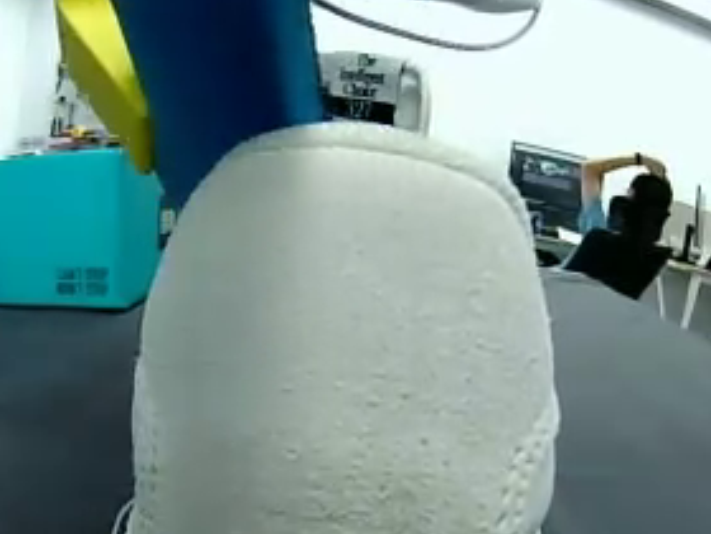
Relative to the spot at (72, 509), the spot at (29, 90) is further back by 2.95 m.
The distance from the camera to the spot at (613, 209) is 2.00 m.
Along the camera's viewing axis, the spot at (463, 418) is 0.06 m out.
